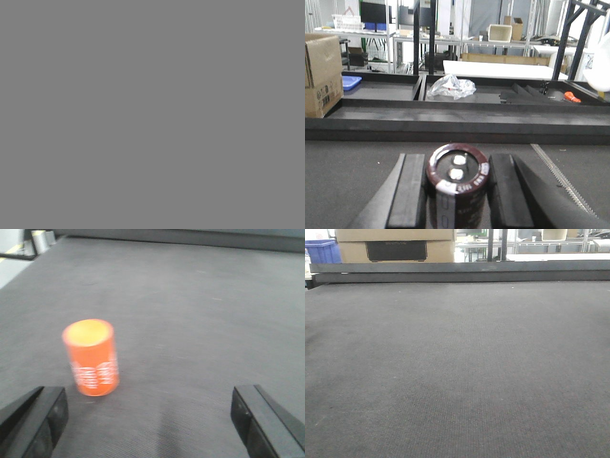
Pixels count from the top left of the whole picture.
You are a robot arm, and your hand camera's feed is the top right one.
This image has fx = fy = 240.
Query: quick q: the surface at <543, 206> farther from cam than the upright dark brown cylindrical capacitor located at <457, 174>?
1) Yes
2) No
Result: 2
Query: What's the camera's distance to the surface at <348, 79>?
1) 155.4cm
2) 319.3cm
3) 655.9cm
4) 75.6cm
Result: 1
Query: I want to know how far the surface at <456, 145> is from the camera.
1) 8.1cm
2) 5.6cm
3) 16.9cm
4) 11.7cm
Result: 4
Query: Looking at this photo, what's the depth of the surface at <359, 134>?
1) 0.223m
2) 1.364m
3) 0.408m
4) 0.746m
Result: 4
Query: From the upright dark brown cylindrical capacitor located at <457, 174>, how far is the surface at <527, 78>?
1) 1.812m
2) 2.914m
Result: 1
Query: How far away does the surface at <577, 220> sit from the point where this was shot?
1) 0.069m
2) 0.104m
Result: 1
